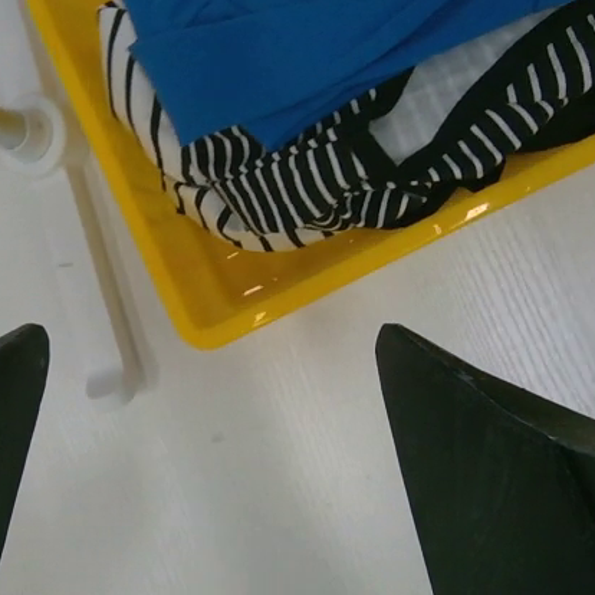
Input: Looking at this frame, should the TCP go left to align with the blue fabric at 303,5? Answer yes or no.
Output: No
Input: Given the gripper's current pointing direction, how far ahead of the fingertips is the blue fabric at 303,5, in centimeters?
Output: 14.8
